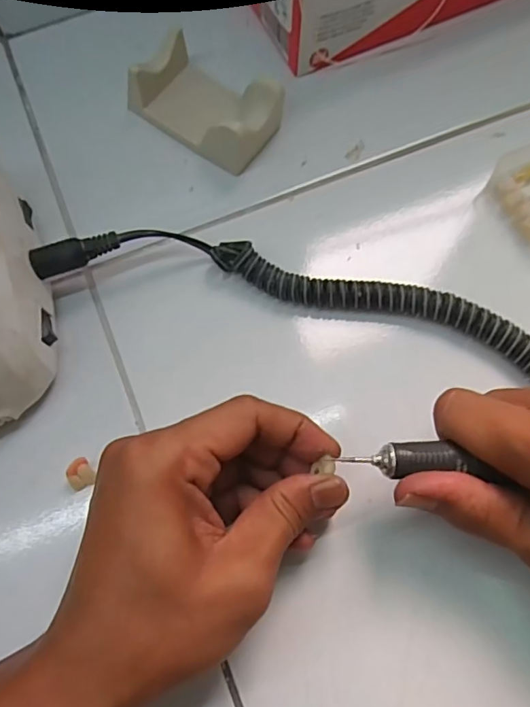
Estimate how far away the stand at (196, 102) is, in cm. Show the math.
Edge pixels: (131, 66), (263, 148)
True size ≈ 9.4 cm
Size in pixels = √((263 - 131)² + (148 - 66)²) = 155 px
Focal length ≈ 520 px
Depth = focal length · true size / size in pixels = 520 · 9.4 / 155 = 31.5 cm
